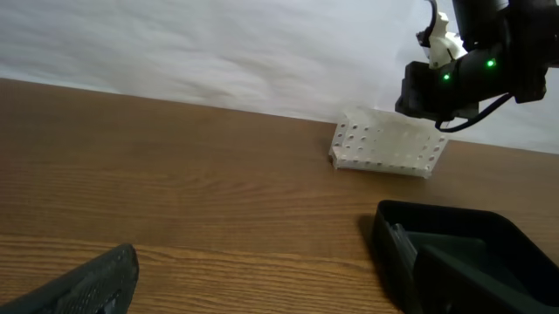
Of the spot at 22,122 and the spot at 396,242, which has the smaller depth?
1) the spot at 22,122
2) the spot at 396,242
2)
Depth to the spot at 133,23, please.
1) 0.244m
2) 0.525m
2)
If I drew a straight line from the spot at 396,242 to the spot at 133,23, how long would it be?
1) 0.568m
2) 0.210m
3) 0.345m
1)
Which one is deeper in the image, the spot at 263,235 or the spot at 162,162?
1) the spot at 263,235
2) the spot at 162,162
2)
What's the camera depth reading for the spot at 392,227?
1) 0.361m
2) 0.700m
1)
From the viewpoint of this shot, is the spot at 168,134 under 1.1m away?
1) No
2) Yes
2)
